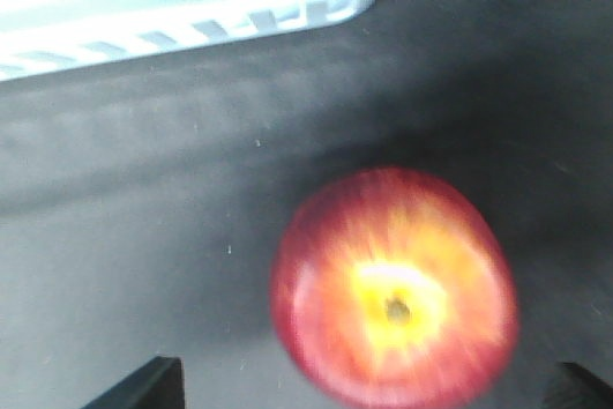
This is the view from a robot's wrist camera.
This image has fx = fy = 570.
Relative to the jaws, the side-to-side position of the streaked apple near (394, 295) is 0.7 cm right.
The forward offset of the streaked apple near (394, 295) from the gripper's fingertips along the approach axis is 4.5 cm.
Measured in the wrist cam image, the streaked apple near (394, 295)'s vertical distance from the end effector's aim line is 0.4 cm up.
